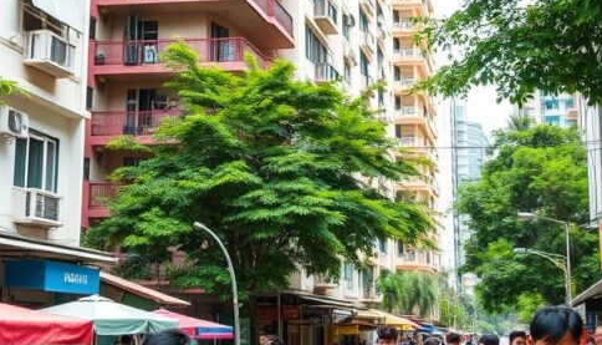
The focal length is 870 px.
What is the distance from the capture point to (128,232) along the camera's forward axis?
2612 centimetres

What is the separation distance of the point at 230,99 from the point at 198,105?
3.91 feet

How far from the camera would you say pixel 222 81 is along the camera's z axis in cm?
2742

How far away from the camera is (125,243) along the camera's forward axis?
2532cm

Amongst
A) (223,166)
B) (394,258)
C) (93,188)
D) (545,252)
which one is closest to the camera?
(223,166)

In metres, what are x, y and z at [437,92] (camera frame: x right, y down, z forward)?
(2.43, -1.42, 15.41)

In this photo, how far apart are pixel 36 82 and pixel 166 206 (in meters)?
6.90

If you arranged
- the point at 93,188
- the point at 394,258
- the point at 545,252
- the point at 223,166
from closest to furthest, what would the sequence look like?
the point at 223,166, the point at 93,188, the point at 545,252, the point at 394,258

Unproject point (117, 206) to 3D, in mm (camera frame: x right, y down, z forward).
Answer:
(-5297, 1001, 26128)

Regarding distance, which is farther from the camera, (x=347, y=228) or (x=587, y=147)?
(x=587, y=147)

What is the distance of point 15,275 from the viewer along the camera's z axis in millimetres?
18224

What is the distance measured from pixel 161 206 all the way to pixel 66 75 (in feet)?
20.9

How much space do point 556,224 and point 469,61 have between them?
109ft

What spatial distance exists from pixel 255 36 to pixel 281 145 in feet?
37.6

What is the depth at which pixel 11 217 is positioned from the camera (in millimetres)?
18708

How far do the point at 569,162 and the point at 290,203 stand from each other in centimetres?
2700

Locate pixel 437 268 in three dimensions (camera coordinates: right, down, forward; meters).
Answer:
(12.46, 8.76, 78.48)

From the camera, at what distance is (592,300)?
34403 millimetres

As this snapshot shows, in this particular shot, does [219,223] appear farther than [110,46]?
No

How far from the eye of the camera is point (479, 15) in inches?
599

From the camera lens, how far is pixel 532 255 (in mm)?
45463

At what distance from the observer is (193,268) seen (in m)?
26.4
